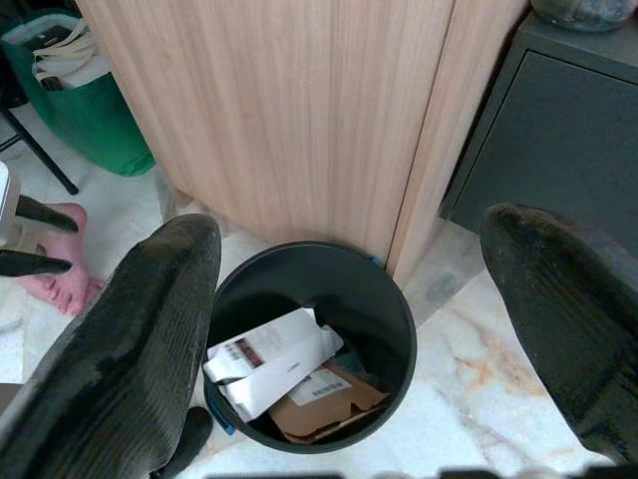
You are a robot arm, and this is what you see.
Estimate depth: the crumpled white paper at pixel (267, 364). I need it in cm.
around 58.3cm
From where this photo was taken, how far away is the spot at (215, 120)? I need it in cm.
around 60.6cm
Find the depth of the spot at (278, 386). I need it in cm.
around 59.1cm
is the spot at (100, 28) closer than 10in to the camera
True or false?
false
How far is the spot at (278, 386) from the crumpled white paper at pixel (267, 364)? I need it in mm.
around 39mm
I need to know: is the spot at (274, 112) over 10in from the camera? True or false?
true
